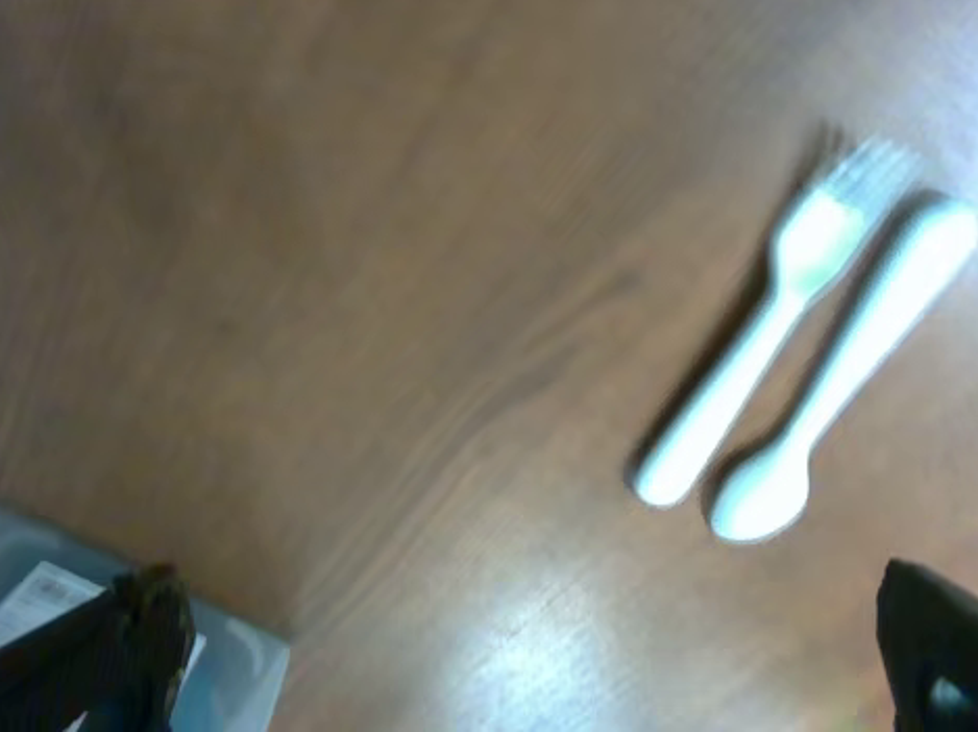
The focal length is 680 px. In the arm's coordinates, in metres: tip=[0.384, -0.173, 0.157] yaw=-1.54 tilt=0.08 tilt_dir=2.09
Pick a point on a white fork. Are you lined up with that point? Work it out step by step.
White fork: at (830, 222)
Going straight down, the gripper lands at: (552, 246)
Gap right in the image: about 0.092 m
Gap up in the image: about 0.012 m
Image right, in the arm's axes = (cos(yaw), sin(yaw)) = (cos(-1.54), sin(-1.54)) = (0.031, -1.000)
Image up, in the arm's axes = (-sin(yaw), cos(yaw)) = (1.000, 0.031)
Move = gap right * image right + gap up * image up = 0.092 * (0.031, -1.000) + 0.012 * (1.000, 0.031) = (0.015, -0.092) m
Target = tip + move = (0.384, -0.173) + (0.015, -0.092) = (0.399, -0.265) m
Length of the move = sqrt(0.015^2 + (-0.092)^2) = 0.093 m
Lined up (within 0.02 m)? 0.093 >= 0.02, so no
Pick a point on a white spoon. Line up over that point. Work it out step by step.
White spoon: at (766, 489)
Going straight down, the gripper lands at: (552, 246)
Gap right in the image: about 0.090 m
Gap up in the image: about -0.099 m
Image right, in the arm's axes = (cos(yaw), sin(yaw)) = (cos(-1.54), sin(-1.54)) = (0.031, -1.000)
Image up, in the arm's axes = (-sin(yaw), cos(yaw)) = (1.000, 0.031)
Move = gap right * image right + gap up * image up = 0.090 * (0.031, -1.000) + (-0.099) * (1.000, 0.031) = (-0.096, -0.093) m
Target = tip + move = (0.384, -0.173) + (-0.096, -0.093) = (0.288, -0.266) m
Length of the move = sqrt((-0.096)^2 + (-0.093)^2) = 0.134 m
Already lined up (within 0.02 m)? 0.134 >= 0.02, so no
